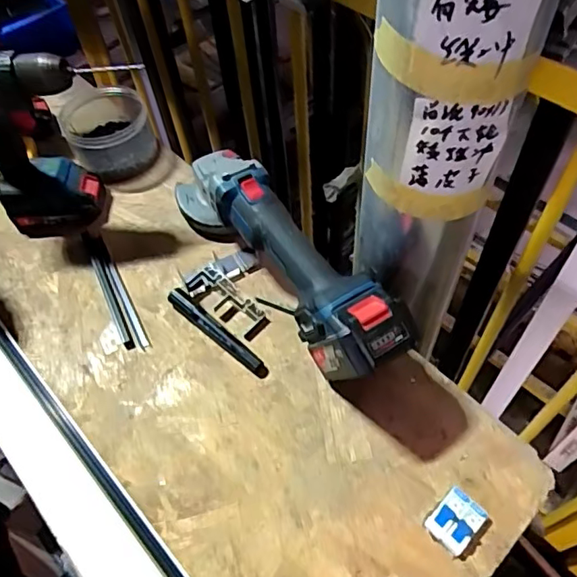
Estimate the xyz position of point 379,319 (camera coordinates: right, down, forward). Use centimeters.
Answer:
(8.0, 2.7, 46.1)

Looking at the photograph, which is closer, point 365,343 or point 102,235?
point 365,343

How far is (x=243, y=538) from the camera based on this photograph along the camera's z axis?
0.481 meters

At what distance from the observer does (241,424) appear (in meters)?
0.540

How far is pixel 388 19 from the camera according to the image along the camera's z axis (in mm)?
325

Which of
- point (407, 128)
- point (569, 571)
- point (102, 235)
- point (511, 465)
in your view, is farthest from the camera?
point (569, 571)

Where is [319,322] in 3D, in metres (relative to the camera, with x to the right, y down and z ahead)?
(0.029, 0.031, 0.487)

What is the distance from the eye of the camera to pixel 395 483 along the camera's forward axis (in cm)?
49.7

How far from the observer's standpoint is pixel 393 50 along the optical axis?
336 millimetres

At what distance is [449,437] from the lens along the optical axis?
515mm

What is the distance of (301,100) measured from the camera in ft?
2.733

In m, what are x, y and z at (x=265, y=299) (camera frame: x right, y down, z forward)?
(-0.026, 0.013, 0.620)

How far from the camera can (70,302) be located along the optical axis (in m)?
0.638

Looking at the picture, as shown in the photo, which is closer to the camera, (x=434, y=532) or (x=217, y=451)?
(x=434, y=532)

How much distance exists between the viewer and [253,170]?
60.3 cm

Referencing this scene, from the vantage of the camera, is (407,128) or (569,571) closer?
(407,128)

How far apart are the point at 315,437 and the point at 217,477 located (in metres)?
0.101

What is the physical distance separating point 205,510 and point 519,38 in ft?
1.495

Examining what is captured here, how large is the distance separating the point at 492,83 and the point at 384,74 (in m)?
0.078

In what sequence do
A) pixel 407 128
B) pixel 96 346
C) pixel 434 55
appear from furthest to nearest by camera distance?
1. pixel 96 346
2. pixel 407 128
3. pixel 434 55

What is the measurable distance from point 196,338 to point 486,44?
42.4 centimetres

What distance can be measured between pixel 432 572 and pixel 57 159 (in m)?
0.650

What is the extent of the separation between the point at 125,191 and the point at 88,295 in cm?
18.0
